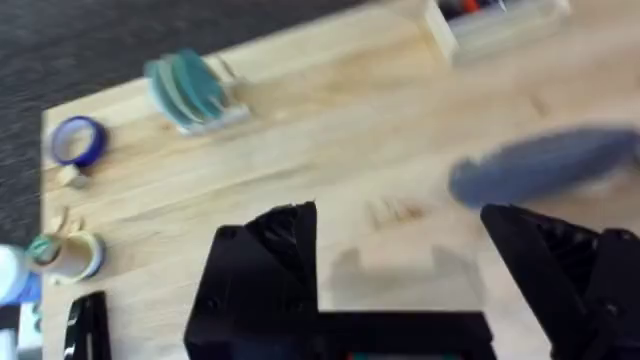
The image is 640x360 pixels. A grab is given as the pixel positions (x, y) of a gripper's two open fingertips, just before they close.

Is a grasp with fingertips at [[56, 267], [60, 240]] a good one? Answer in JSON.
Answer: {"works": false, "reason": "too_narrow"}

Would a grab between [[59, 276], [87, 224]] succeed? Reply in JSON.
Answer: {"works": false, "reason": "slips"}

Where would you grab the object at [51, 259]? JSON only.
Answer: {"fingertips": [[49, 281], [67, 229]]}

